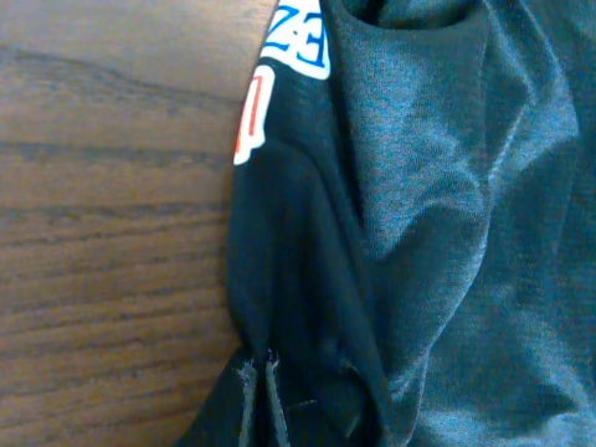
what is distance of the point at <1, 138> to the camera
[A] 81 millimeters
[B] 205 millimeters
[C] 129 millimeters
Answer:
A
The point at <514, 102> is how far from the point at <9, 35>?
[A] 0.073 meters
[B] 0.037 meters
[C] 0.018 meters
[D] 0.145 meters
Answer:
D
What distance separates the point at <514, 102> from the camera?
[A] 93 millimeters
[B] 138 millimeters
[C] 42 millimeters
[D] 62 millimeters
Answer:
B
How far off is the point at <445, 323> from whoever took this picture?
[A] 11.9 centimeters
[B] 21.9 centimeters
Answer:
A
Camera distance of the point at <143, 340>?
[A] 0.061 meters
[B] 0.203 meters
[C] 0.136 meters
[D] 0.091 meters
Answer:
D
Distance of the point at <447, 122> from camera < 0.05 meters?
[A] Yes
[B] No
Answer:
B
